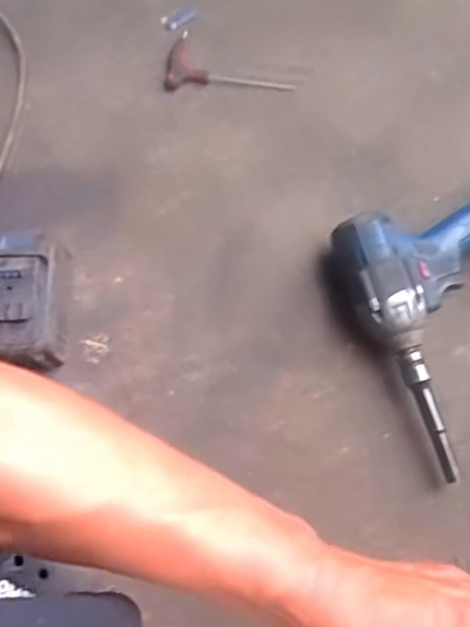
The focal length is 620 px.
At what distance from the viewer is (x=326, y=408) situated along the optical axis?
560 millimetres

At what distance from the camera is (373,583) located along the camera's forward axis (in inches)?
11.69

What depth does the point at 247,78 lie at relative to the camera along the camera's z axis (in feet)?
2.165

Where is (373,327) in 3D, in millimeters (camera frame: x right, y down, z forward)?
(120, 11, 542)

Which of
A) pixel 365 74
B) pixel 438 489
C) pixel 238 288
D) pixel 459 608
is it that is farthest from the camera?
pixel 365 74

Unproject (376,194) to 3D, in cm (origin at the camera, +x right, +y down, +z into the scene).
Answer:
(14.1, -12.0, 61.6)

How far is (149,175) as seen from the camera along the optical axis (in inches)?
25.10

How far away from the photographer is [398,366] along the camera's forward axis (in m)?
0.538

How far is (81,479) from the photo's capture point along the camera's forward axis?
10.96 inches

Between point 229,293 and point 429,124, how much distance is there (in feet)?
0.916

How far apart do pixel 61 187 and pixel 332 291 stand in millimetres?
295

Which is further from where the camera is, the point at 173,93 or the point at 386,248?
the point at 173,93

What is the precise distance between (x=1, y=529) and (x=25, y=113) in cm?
50.8

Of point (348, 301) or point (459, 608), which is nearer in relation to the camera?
point (459, 608)

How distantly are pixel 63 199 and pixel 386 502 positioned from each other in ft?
1.376

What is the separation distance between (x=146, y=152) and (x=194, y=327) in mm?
198

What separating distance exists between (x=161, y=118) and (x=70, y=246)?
174mm

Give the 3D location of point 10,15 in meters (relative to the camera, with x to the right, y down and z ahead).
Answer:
(-0.269, -0.359, 0.729)

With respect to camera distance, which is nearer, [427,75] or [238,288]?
[238,288]

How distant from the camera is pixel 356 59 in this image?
0.659m

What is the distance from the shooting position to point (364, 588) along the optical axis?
0.295 meters

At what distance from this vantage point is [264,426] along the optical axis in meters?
0.565

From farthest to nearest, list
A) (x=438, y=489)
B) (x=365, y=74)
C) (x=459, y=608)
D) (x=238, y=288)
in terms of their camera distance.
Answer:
(x=365, y=74) → (x=238, y=288) → (x=438, y=489) → (x=459, y=608)
